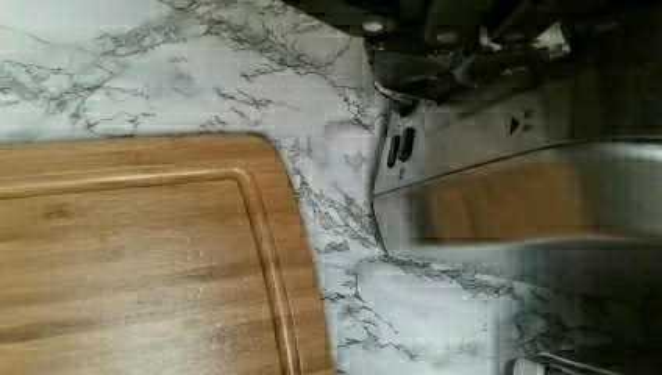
Give me the depth of the surface at <277, 349>. Use centimeters.
23.6 cm.
Estimate depth: the surface at <597, 314>. Use centimeters.
30.1 cm.
How far away from the viewer does the surface at <417, 289> sit (centimeters)?
27.6 cm.
Along the viewing direction, how far away is the surface at <605, 202> (centimeters)?
12.1 cm.
